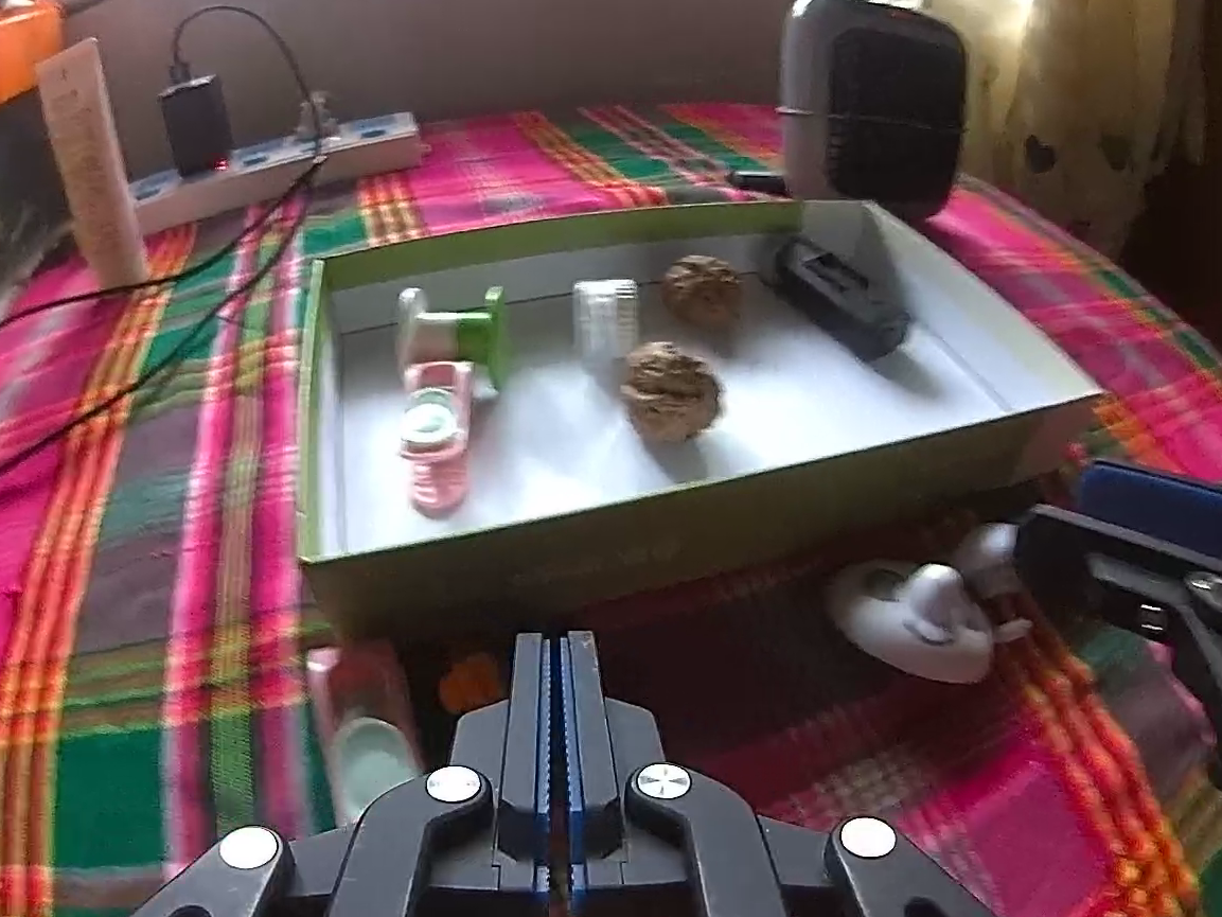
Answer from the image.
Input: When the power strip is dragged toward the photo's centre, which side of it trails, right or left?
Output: left
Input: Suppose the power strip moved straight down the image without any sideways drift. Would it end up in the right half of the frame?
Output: no
